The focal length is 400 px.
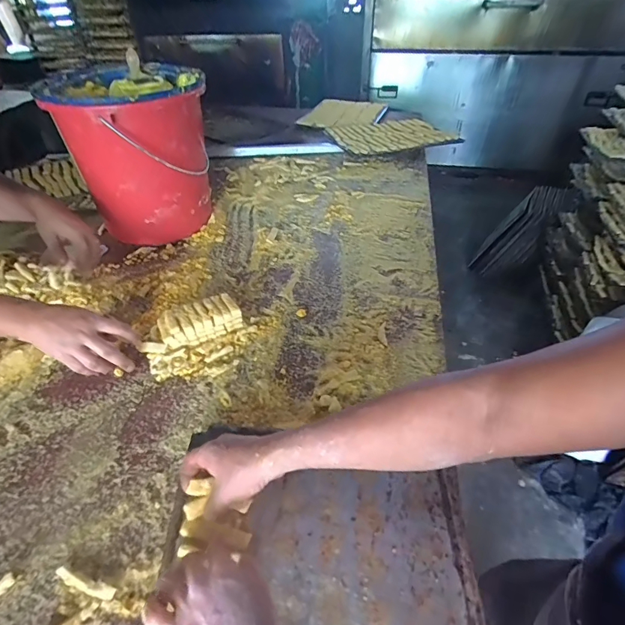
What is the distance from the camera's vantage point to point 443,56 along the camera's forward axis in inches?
91.25

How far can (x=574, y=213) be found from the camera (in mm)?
1677

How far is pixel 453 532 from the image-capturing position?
1.512 ft

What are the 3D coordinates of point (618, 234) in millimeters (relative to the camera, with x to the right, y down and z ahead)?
(953, -242, 1248)

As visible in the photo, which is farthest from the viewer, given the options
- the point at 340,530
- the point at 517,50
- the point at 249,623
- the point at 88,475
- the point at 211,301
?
the point at 517,50

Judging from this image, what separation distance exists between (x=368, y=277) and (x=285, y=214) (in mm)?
360

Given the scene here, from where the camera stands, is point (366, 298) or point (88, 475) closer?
point (88, 475)

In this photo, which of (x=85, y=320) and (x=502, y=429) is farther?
(x=85, y=320)

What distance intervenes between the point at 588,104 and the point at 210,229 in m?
2.389

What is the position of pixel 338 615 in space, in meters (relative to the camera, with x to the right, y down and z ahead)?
(0.027, 0.313, 0.415)

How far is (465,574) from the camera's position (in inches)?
16.88

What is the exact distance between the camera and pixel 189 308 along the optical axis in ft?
2.424

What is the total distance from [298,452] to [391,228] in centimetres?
75.3

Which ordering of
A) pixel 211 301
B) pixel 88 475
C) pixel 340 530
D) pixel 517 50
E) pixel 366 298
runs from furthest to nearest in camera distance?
pixel 517 50
pixel 366 298
pixel 211 301
pixel 88 475
pixel 340 530

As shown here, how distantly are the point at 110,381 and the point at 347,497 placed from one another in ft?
1.420

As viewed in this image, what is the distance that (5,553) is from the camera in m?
0.477

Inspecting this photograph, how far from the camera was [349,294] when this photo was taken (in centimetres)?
84.4

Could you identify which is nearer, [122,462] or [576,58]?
[122,462]

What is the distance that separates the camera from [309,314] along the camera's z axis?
798 mm

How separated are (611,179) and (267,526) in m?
1.504

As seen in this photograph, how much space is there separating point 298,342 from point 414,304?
0.828ft

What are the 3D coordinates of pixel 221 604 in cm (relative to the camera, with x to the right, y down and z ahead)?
(-7.9, 25.5, 34.9)

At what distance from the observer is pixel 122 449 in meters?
0.578
